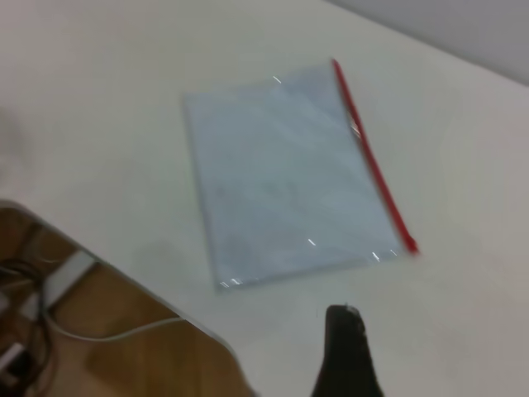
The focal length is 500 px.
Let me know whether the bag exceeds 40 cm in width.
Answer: nope
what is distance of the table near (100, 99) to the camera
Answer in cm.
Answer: 70.4
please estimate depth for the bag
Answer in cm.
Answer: 64.1
